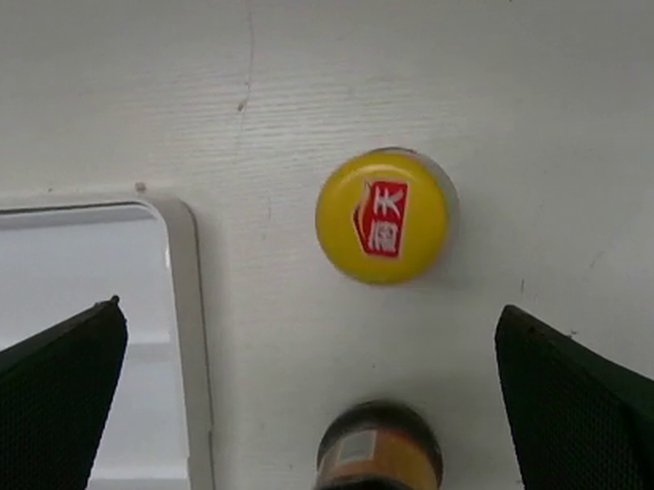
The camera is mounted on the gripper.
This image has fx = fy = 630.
Straight-line distance, point (66, 86) to point (481, 290)?
Options: 54.7 centimeters | 26.1 centimeters | 12.5 centimeters
Answer: 26.1 centimeters
Compute the depth of point (549, 404) in camera coordinates.
Options: 23.6 centimeters | 11.1 centimeters | 16.2 centimeters | 34.5 centimeters
Answer: 11.1 centimeters
Report the depth value at point (126, 260).
Options: 114.5 centimeters | 63.8 centimeters | 205.5 centimeters | 35.6 centimeters
Answer: 35.6 centimeters
Tell me the distance from the viewpoint to point (648, 268).
Options: 32.2 centimeters | 16.2 centimeters
Answer: 32.2 centimeters
Taking 50 centimeters as the threshold, is point (362, 377) beyond it from the camera?
Options: Yes | No
Answer: No
